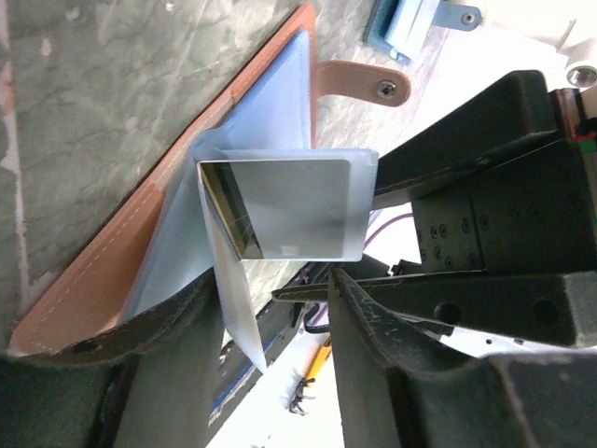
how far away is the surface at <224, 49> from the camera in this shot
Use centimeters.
13.4 cm
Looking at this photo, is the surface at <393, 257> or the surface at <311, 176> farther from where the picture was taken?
the surface at <393, 257>
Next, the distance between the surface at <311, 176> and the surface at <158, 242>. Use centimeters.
5.9 cm
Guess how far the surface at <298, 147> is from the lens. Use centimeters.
22.5 cm
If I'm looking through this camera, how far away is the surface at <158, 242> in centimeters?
14.1 cm
